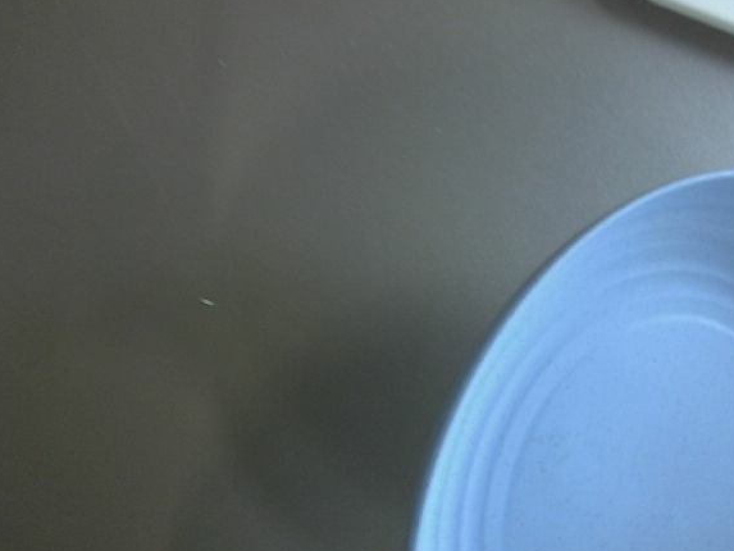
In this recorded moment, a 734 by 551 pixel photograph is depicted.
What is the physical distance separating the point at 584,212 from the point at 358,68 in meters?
0.115

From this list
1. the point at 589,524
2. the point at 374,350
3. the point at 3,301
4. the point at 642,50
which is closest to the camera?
the point at 589,524

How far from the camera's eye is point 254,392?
22.4cm

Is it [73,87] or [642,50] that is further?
[642,50]

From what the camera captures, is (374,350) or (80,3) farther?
(374,350)

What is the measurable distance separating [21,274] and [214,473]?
3.86 inches

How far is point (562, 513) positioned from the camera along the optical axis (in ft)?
0.555

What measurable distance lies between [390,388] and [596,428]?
3.50 inches

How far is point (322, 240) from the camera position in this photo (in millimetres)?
228

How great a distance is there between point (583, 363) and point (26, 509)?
0.191 meters

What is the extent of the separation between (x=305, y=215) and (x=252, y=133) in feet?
0.116

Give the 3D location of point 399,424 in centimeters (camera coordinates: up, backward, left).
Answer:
(-6.1, -24.2, -1.3)

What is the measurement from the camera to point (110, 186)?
0.205 m

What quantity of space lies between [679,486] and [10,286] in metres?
0.225

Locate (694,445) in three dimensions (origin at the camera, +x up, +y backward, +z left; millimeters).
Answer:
(-53, -184, -101)

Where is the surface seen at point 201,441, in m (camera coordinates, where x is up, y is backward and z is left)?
(-0.062, -0.219, 0.061)

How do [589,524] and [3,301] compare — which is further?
[3,301]

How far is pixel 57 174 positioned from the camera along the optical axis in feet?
0.656

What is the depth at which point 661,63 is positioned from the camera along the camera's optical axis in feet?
0.866

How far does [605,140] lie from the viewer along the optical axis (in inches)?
10.20

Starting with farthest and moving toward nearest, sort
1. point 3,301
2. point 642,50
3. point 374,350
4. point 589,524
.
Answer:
point 642,50 → point 374,350 → point 3,301 → point 589,524

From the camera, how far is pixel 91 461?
8.23 inches

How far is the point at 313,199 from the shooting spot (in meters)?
0.225
